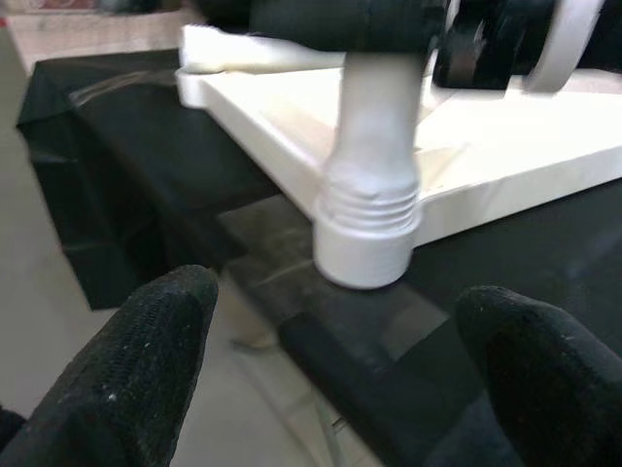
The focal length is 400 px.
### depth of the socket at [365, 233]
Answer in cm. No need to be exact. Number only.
21

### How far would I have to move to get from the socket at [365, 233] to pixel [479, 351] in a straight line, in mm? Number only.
120

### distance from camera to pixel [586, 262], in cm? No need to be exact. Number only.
26

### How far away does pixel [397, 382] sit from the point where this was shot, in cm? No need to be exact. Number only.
18

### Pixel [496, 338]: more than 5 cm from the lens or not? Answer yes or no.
Yes.

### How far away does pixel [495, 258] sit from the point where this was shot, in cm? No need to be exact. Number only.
25

